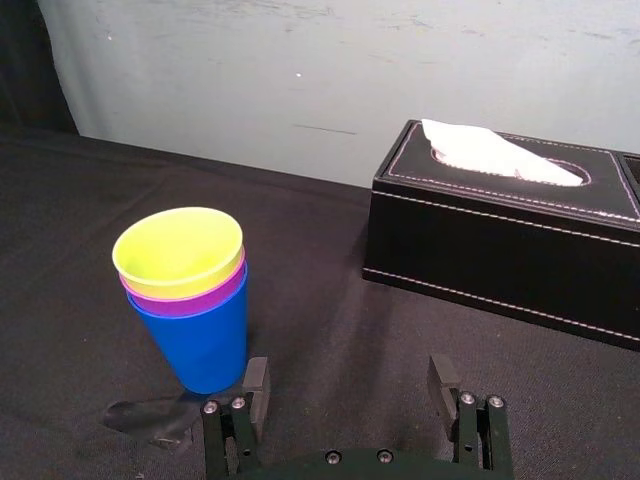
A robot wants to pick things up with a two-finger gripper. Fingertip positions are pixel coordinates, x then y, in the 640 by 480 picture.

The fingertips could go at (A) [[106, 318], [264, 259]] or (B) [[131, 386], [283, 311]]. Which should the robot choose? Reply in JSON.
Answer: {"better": "A", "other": "slips"}

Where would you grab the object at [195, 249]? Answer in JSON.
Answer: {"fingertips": [[107, 304], [263, 262]]}

